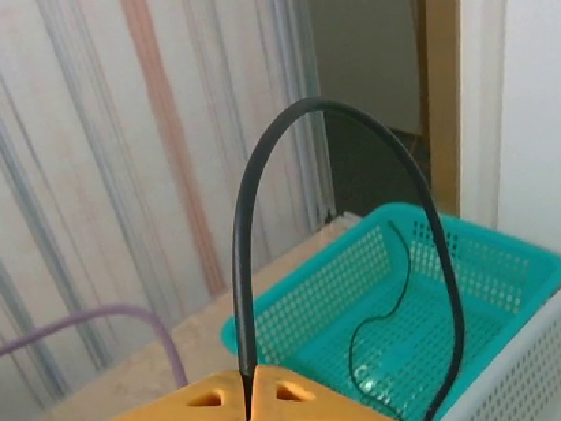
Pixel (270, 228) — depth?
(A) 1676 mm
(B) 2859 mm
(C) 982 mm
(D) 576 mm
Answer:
(C)
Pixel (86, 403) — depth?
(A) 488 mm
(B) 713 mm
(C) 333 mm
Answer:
(B)
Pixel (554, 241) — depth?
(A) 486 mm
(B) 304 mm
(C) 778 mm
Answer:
(C)
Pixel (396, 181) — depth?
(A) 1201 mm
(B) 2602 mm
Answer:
(B)
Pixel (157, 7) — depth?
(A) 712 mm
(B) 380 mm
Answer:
(A)
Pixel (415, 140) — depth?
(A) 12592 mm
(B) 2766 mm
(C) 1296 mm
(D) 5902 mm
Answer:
(B)
